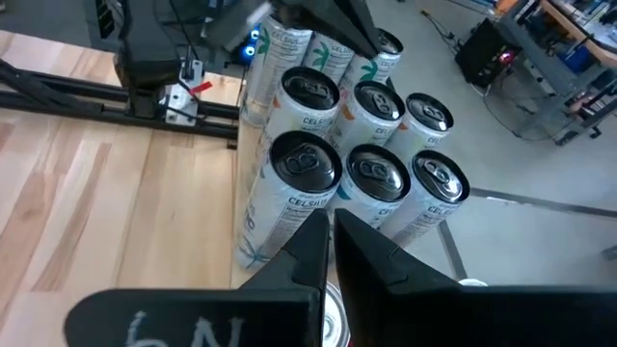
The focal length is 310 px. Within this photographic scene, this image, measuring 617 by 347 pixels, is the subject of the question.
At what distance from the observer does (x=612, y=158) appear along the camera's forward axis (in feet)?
10.347

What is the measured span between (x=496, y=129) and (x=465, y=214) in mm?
1243

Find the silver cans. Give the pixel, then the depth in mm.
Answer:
(308, 164), 219 mm

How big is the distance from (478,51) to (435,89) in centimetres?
71.4

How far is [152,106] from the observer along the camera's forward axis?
53.2 centimetres

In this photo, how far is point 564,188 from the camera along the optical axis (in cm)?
253.0

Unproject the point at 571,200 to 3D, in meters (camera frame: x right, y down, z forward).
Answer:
(2.085, 0.236, 2.440)

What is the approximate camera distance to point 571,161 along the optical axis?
2846 mm

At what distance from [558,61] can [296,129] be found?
3511mm

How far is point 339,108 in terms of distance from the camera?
0.307 metres

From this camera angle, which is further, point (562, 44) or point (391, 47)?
point (562, 44)

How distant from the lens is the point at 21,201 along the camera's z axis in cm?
41.6

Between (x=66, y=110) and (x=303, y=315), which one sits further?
(x=66, y=110)

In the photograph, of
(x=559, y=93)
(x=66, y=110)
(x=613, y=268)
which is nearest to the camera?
(x=66, y=110)

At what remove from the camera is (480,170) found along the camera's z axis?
2.299 metres

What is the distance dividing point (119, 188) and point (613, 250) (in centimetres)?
296.8

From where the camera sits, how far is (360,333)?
0.249 ft

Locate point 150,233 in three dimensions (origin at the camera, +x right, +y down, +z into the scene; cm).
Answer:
(-22.4, 9.0, 44.9)
